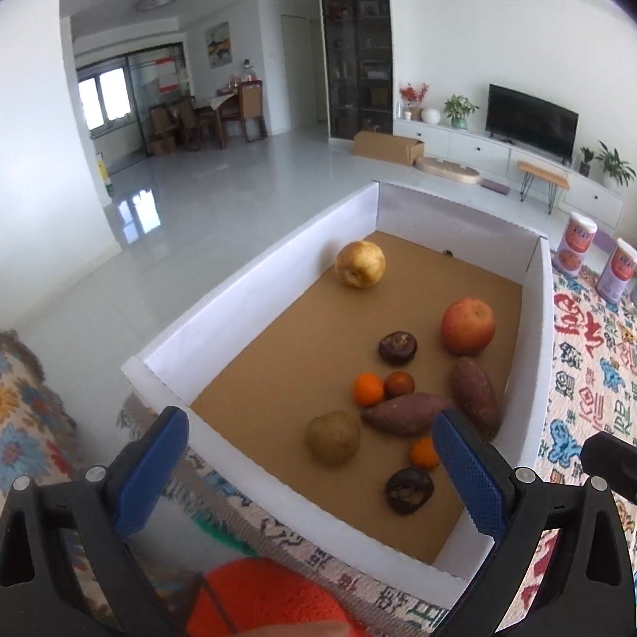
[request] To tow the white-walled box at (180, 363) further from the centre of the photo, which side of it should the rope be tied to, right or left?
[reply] left
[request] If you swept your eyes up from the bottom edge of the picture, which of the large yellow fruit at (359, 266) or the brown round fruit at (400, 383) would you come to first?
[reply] the brown round fruit
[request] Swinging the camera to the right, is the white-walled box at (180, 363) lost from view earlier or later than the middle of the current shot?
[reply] earlier
